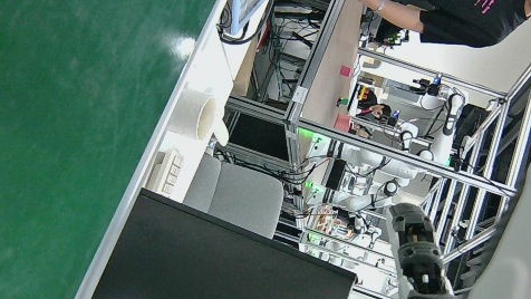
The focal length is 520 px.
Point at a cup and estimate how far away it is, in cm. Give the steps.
Pixel: (198, 113)
Endpoints: (196, 139), (211, 95)
Size in pixels = sqrt((211 - 196)^2 + (139 - 95)^2) = 46 px
Actual size: about 7.9 cm
Distance = focal length * actual size / size in pixels = 520 * 7.9 / 46 = 89.3 cm
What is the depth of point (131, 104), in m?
0.23
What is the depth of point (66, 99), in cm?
18.4
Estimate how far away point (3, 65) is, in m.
0.15
